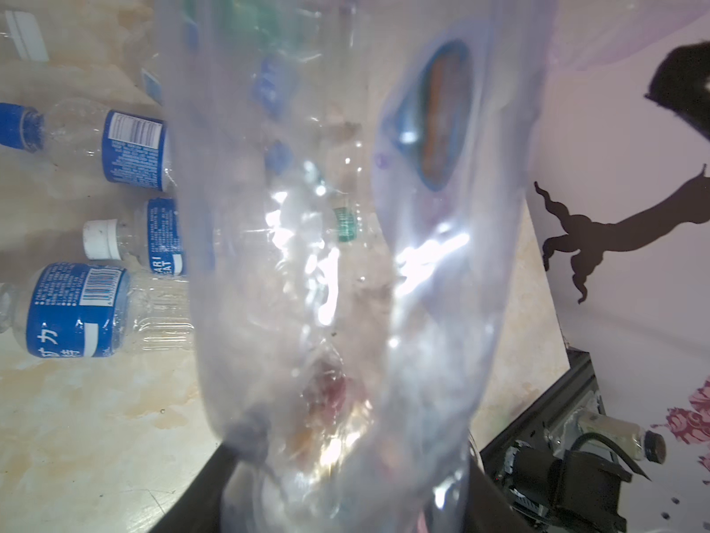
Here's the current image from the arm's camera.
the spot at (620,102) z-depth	530 millimeters.
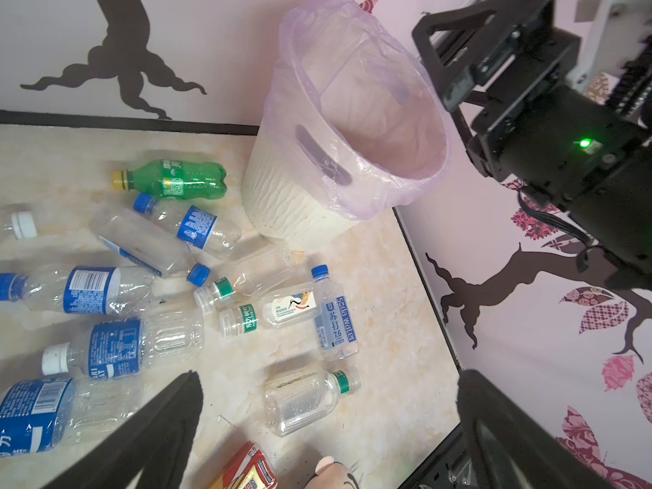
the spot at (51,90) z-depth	415 millimeters.
